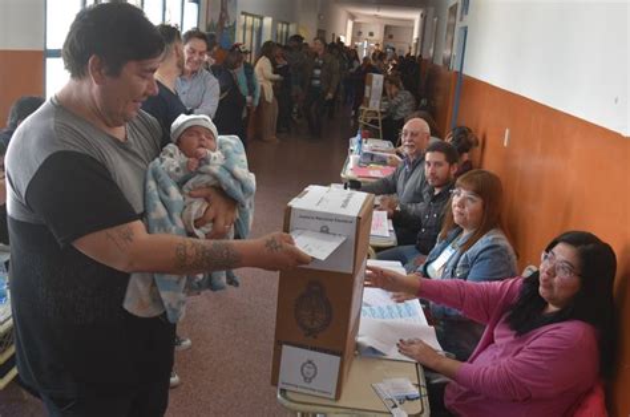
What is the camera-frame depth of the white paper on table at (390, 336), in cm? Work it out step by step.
Opposite edges: (356, 338), (442, 350)
Physical size across the view ≈ 26.9 cm
Size in the image = √((442 − 356)² + (350 − 338)²) = 87 px
Focal length ≈ 620 px
Distance = focal length × physical size ÷ size in the image = 620 × 26.9 ÷ 87 = 191.7 cm
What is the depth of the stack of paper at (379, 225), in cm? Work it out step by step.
Opposite edges: (379, 210), (380, 236)
Physical size across the view ≈ 13.8 cm
Size in the image = √((380 − 379)² + (236 − 210)²) = 26 px
Distance = focal length × physical size ÷ size in the image = 620 × 13.8 ÷ 26 = 329.1 cm
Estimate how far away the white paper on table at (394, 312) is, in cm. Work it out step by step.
Opposite edges: (362, 306), (424, 312)
Physical size across the view ≈ 20.7 cm
Size in the image = √((424 − 362)² + (312 − 306)²) = 62 px
Distance = focal length × physical size ÷ size in the image = 620 × 20.7 ÷ 62 = 207.0 cm
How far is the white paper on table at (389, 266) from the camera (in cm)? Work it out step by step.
Opposite edges: (367, 260), (405, 269)
Physical size across the view ≈ 14.9 cm
Size in the image = √((405 − 367)² + (269 − 260)²) = 39 px
Distance = focal length × physical size ÷ size in the image = 620 × 14.9 ÷ 39 = 236.9 cm
